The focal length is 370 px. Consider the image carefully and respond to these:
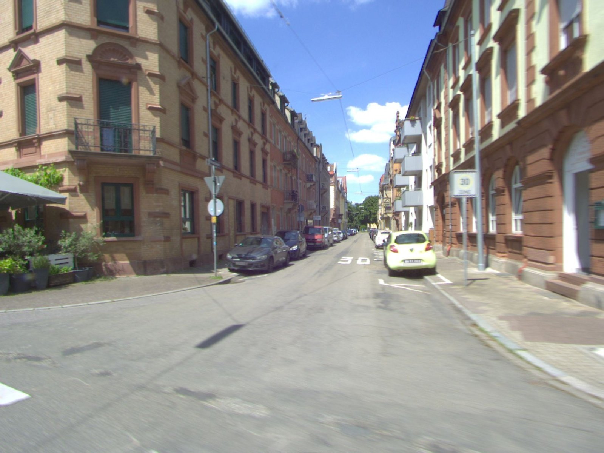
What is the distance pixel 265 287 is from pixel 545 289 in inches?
278

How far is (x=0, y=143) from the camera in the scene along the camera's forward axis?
1407 cm

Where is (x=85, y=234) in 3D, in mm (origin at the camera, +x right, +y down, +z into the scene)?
(-6827, 263, 11802)

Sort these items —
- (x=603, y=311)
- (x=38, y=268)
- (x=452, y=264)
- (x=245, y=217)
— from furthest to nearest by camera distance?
(x=245, y=217), (x=452, y=264), (x=38, y=268), (x=603, y=311)

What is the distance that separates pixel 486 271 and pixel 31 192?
14.5 m

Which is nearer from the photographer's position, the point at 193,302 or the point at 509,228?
the point at 193,302

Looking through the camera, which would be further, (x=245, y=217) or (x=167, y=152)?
(x=245, y=217)

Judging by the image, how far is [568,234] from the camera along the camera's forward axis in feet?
28.0

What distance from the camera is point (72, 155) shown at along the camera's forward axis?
12326 millimetres

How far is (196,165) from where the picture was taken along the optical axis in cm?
1629

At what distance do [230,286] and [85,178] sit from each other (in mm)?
6179

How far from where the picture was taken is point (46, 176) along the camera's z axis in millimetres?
12476

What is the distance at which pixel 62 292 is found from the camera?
1022cm

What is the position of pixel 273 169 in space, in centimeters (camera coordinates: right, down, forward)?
(-234, -462, 3121)

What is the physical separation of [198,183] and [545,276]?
13.3m

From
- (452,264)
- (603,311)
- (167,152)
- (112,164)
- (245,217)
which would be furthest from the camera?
(245,217)

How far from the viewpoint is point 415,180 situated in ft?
110

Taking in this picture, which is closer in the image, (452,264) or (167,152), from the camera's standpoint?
(167,152)

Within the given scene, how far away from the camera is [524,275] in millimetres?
9824

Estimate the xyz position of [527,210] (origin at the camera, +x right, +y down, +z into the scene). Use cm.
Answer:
(633, -43, 1032)

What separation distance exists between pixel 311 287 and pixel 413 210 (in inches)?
1090

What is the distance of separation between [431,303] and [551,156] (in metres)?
4.44

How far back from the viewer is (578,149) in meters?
8.12
